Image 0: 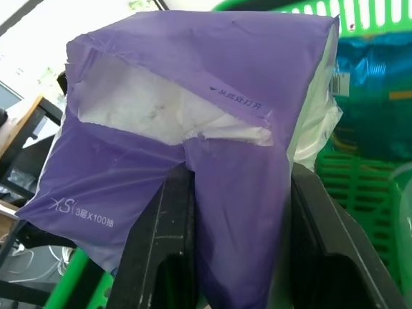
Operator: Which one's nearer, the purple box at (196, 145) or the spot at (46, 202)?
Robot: the purple box at (196, 145)
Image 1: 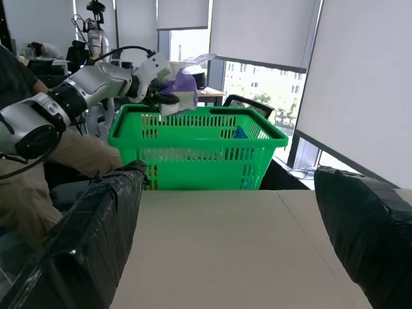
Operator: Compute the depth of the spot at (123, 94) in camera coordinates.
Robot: 474 millimeters
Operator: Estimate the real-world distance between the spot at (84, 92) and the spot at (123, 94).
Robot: 85 millimeters
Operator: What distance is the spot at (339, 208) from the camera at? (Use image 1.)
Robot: 82 millimeters
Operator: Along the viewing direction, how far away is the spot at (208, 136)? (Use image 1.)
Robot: 797 millimeters
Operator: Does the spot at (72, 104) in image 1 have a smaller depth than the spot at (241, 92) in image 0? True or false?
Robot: false
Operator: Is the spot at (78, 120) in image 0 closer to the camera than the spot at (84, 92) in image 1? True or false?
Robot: true
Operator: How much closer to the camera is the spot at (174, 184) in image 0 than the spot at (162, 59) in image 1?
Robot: 417 millimeters
